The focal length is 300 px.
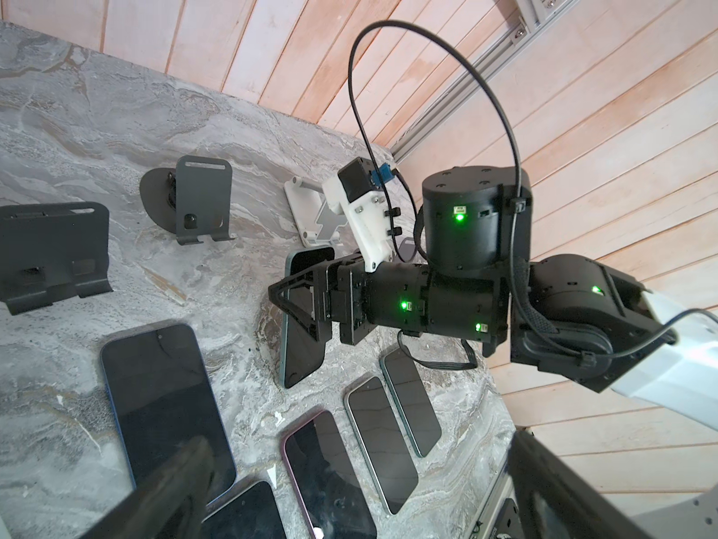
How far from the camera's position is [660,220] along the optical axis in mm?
548

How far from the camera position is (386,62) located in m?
0.585

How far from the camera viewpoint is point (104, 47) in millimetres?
374

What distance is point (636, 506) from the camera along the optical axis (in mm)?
602

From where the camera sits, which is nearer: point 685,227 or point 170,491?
point 170,491

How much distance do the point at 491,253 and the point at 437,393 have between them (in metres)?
0.389

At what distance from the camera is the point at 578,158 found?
2.010ft

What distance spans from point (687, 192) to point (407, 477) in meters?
0.645

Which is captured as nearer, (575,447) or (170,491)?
(170,491)

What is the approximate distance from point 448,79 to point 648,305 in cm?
65.3

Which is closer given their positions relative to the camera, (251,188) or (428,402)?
(251,188)

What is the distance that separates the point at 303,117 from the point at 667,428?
895mm

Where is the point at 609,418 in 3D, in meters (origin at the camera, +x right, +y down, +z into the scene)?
(0.519, 0.288, 0.614)

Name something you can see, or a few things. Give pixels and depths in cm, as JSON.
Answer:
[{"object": "sixth phone", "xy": [303, 360], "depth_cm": 35.9}, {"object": "dark stands", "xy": [35, 252], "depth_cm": 19.2}]

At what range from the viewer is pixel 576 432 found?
653 mm

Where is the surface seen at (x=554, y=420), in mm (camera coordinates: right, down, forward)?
(447, 321, 677)

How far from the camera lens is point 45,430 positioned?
0.690 feet

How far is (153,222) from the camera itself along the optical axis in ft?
1.051
